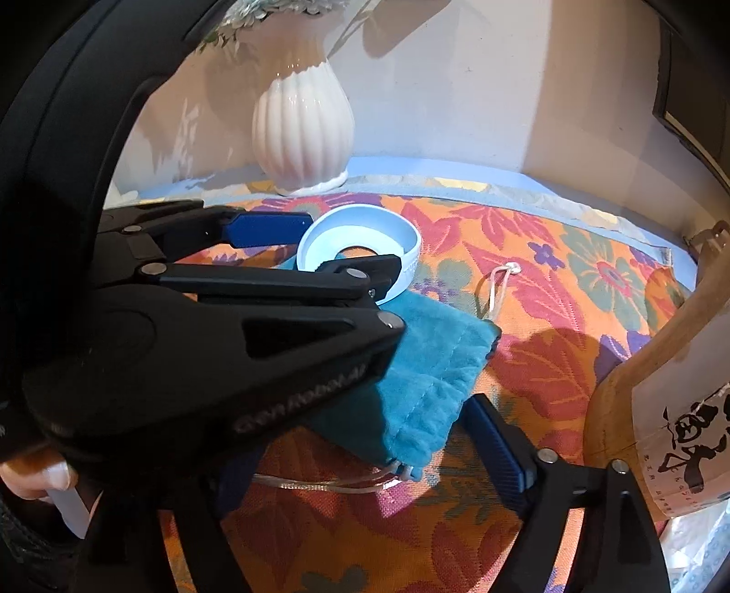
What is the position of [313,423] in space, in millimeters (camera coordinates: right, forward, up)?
(-22, 107, -41)

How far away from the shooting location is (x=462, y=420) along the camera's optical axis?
0.11m

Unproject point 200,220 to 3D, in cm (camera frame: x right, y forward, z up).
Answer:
(-7.2, 9.9, 4.4)

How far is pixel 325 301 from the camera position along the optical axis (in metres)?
0.08

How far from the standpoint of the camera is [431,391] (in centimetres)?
10.5

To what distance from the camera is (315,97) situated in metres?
0.16

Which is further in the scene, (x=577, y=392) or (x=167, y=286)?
(x=577, y=392)

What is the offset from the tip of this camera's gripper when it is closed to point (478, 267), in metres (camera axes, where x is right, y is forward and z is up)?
(0.066, 0.032, 0.070)

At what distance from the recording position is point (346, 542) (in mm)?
83

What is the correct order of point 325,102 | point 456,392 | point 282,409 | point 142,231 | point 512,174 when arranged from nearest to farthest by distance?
point 282,409 < point 142,231 < point 456,392 < point 325,102 < point 512,174

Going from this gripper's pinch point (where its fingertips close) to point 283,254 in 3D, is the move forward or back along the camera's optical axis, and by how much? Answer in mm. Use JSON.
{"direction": "forward", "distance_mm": 43}

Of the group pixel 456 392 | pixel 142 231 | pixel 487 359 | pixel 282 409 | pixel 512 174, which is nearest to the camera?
pixel 282 409

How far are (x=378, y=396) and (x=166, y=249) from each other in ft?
0.33

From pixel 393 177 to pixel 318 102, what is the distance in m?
0.10

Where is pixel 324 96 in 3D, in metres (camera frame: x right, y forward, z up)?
(-0.034, 0.162, 0.174)

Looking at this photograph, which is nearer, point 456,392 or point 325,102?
point 456,392

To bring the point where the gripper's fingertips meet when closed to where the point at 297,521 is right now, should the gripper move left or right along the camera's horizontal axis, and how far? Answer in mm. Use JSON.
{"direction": "left", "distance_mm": 29}

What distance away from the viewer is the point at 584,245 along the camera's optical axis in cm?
17.7

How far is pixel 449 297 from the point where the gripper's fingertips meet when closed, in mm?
70

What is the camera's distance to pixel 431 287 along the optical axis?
0.509 feet

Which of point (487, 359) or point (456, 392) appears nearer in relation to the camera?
point (456, 392)

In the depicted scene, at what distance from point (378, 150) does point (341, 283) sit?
0.28 m

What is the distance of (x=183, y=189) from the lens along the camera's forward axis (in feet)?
0.95

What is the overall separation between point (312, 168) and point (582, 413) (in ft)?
0.82

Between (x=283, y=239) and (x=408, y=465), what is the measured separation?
0.13 meters

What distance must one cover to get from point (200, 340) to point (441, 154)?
0.33 m

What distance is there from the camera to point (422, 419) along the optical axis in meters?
0.10
